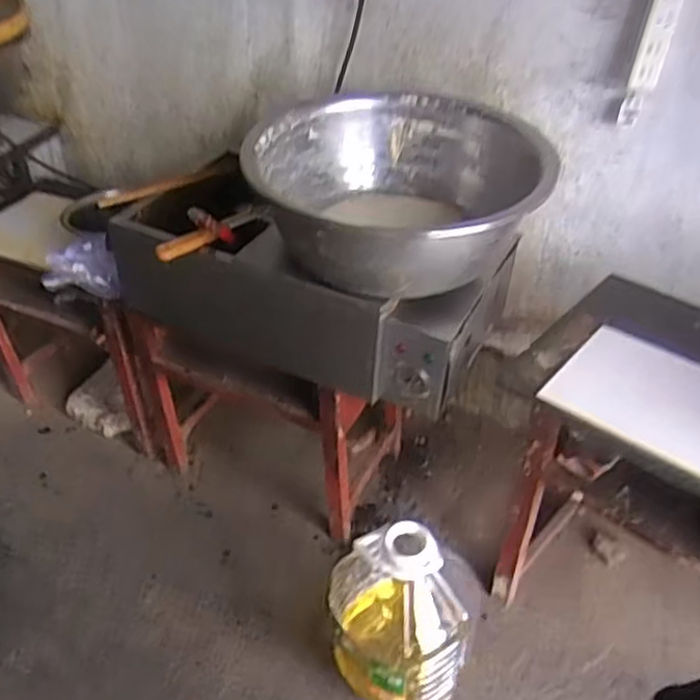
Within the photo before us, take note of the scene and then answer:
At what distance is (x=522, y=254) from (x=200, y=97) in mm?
833

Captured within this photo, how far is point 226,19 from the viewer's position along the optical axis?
150.7 cm

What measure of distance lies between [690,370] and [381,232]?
0.571 metres

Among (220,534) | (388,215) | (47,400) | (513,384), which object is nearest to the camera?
(513,384)

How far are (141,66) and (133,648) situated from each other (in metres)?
1.295

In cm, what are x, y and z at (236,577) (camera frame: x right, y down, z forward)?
(-25.8, 51.4, 159.2)

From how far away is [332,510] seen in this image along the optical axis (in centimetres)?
163.0

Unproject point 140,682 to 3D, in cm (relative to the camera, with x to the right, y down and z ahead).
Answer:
(-41.5, 65.8, 138.9)

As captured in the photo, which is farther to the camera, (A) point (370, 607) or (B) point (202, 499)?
(B) point (202, 499)

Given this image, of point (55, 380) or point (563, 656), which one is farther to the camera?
point (55, 380)

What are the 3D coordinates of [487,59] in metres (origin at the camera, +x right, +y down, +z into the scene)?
(0.268, -0.569, 1.409)

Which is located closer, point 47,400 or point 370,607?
point 370,607

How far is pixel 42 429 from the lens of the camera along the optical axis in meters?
1.900

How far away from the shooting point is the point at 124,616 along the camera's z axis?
149.5 cm

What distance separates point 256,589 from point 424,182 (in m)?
0.947

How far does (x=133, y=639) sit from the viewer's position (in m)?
1.457

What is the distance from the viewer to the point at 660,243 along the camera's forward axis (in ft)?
4.756

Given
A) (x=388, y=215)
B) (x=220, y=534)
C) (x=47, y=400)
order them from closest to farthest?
1. (x=388, y=215)
2. (x=220, y=534)
3. (x=47, y=400)

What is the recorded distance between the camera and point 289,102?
165.7 centimetres

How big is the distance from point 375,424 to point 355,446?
0.074m

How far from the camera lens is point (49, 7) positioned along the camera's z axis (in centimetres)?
163.3

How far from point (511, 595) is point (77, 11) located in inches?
63.78

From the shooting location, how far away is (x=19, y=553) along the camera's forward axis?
5.369 ft
